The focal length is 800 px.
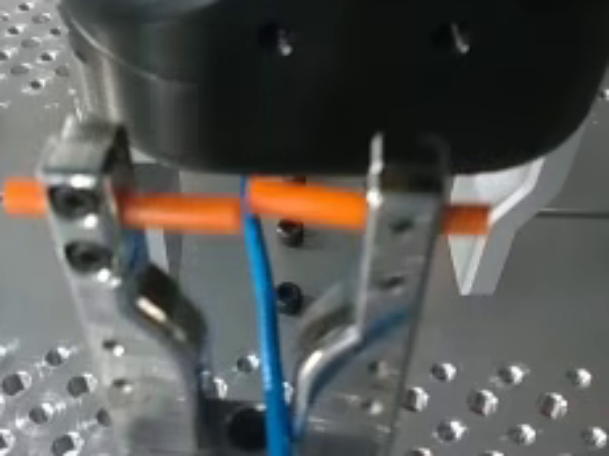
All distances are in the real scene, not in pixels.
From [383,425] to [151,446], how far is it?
1.06 inches

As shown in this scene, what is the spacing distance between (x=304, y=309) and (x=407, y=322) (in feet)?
0.623

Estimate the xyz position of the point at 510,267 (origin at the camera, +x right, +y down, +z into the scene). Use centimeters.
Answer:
(7.0, 1.3, 27.6)

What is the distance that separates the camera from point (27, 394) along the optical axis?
0.238 meters

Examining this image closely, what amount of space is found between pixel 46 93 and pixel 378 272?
0.983 ft

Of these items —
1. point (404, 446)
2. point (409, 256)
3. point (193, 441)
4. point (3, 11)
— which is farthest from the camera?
point (3, 11)

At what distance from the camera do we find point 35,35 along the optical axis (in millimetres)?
367

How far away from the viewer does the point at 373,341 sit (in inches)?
2.99

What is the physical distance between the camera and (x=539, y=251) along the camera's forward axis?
0.926ft

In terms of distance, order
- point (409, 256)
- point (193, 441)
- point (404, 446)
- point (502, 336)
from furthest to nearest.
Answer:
point (502, 336) → point (404, 446) → point (193, 441) → point (409, 256)

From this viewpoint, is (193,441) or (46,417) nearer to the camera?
(193,441)

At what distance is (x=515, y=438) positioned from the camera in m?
0.237

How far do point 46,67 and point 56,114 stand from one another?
0.113 ft

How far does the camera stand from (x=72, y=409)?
23.5 centimetres

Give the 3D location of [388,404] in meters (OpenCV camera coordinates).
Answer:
(0.009, 0.018, 0.084)

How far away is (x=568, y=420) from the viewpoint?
238 mm

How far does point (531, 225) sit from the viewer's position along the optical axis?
29.1cm

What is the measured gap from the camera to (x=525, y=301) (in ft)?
0.876

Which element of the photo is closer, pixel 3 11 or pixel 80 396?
pixel 80 396

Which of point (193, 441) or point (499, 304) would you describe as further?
point (499, 304)

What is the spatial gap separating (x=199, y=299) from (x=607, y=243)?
0.143 metres

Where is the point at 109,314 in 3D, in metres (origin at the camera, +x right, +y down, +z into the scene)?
(-0.018, 0.008, 0.075)

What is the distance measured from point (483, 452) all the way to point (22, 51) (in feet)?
0.862
